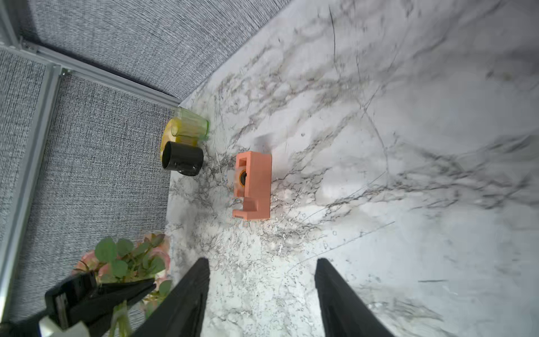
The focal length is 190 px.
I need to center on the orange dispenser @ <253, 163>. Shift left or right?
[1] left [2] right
[1] left
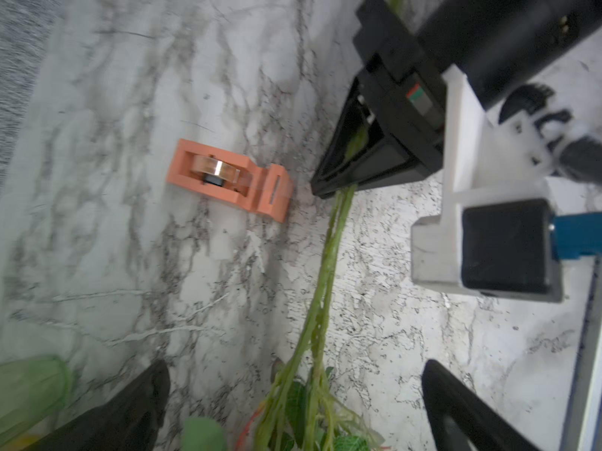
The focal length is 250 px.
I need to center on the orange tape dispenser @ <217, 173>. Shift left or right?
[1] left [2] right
[1] left
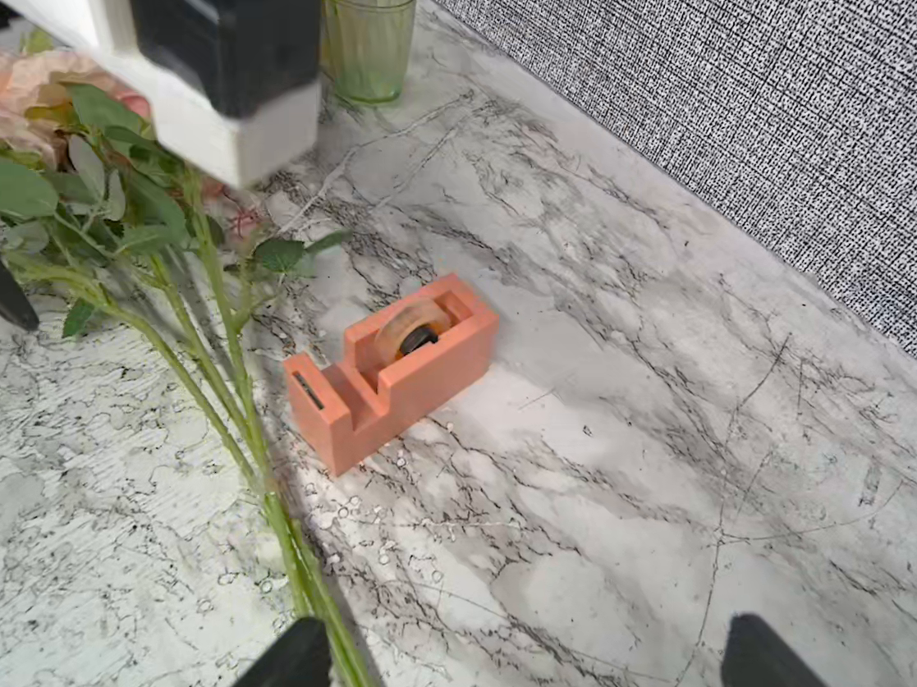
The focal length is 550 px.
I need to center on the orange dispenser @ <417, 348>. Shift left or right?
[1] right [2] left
[2] left
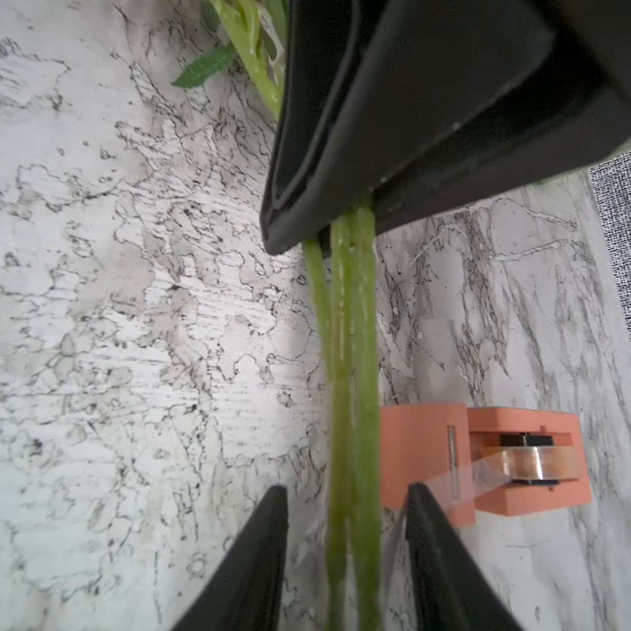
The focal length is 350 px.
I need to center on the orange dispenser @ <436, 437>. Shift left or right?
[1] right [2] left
[1] right
